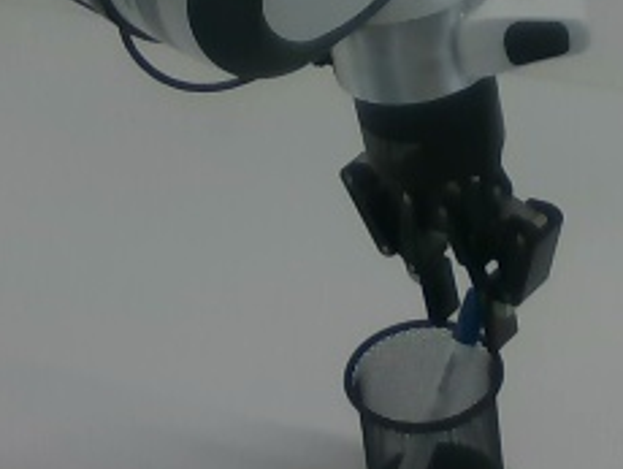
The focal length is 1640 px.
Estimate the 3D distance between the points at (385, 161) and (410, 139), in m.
0.02
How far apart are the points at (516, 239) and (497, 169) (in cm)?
3.8
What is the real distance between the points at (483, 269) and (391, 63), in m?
0.15
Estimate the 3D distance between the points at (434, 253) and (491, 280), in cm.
5.3
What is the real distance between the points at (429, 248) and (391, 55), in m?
0.17
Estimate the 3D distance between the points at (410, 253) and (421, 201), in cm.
4.5
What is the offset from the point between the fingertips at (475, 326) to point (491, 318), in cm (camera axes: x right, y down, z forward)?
0.5, -0.9, -3.5
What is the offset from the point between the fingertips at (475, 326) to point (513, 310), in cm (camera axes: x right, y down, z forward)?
1.7, -1.3, -3.5
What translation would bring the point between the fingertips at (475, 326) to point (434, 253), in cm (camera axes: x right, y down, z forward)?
-2.4, -4.2, -0.8
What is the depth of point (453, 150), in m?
0.83
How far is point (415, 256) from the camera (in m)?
0.92
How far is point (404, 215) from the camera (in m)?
0.89
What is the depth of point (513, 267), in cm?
85.7
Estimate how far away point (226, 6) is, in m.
0.70
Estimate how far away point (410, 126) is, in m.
0.82
